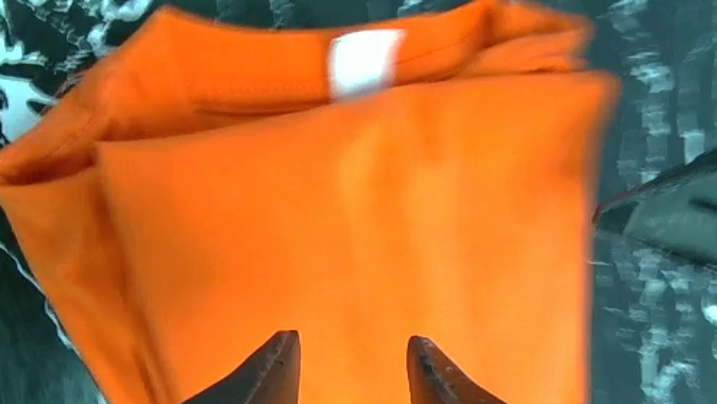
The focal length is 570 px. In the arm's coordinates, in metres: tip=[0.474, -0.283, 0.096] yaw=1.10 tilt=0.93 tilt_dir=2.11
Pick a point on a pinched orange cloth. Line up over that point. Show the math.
Pinched orange cloth: pixel (203, 206)
Where the gripper would land: (266, 319)
Offset right in the image ≈ -0.021 m
Offset up in the image ≈ 0.037 m
Image right, in the arm's axes = (cos(yaw), sin(yaw)) = (cos(1.10), sin(1.10)) = (0.454, 0.891)
Image up, in the arm's axes = (-sin(yaw), cos(yaw)) = (-0.891, 0.454)
Move = offset right × image right + offset up × image up = -0.021 × (0.454, 0.891) + 0.037 × (-0.891, 0.454) = (-0.043, -0.002) m
New position = tip + move = (0.474, -0.283) + (-0.043, -0.002) = (0.431, -0.285) m
Distance to move = √((-0.043)² + (-0.002)²) = 0.043 m
Lined up before the move (within 0.02 m)? 0.043 ≥ 0.02, so no
